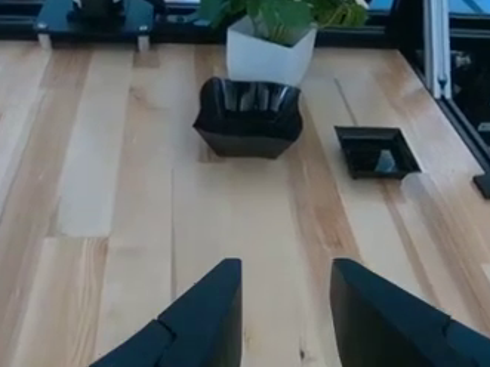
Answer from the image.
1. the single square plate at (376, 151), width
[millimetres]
About 60 millimetres across.
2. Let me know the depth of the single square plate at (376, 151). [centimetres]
The camera is 42.6 centimetres from the single square plate at (376, 151).
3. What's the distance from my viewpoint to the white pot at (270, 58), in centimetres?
Around 44.2 centimetres.
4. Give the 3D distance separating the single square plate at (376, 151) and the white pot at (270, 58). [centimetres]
Approximately 12.9 centimetres.
